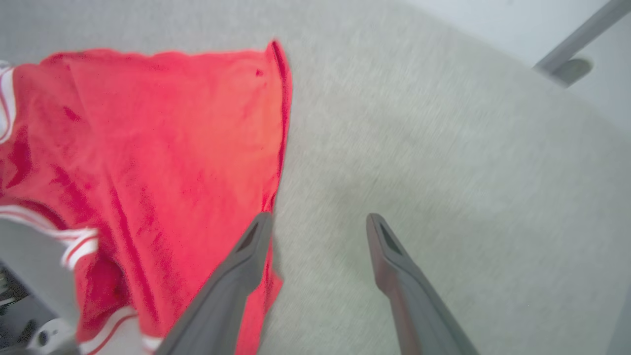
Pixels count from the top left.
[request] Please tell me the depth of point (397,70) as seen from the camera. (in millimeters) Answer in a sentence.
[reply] From the lens, point (397,70) is about 244 mm away.
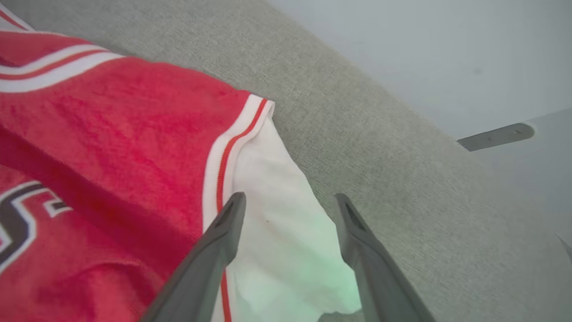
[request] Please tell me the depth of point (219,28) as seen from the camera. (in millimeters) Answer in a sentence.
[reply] From the lens, point (219,28) is about 181 mm away.
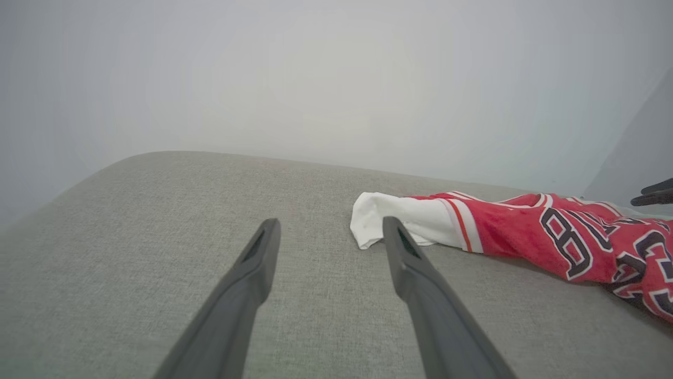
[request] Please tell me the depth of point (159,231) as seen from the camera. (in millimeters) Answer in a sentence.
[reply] From the lens, point (159,231) is about 252 mm away.
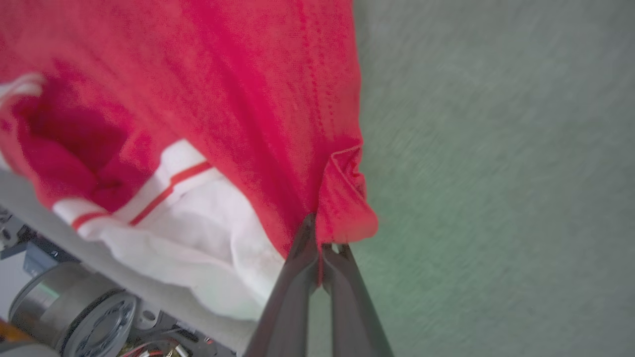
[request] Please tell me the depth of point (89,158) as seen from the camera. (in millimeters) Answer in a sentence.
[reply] From the lens, point (89,158) is about 136 mm away.
